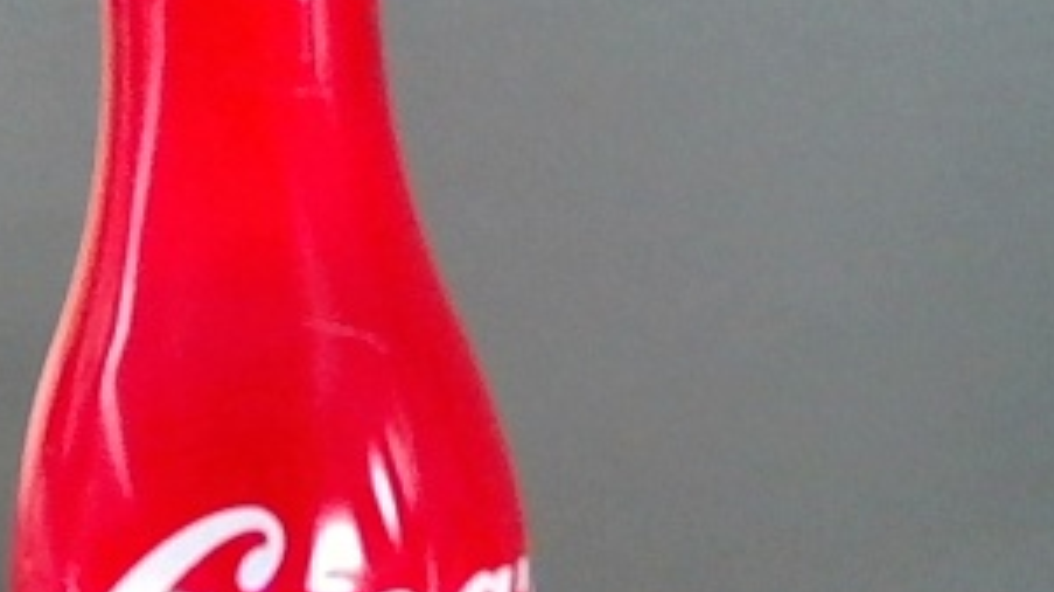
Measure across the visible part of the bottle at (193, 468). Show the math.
Real size ~ 4.4 cm
Edges: (21, 475), (511, 457)
Apparent size = sqrt((511 - 21)**2 + (475 - 457)**2) = 490 px
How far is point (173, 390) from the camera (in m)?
0.113
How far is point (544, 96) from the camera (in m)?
0.485
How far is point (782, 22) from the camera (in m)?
0.481
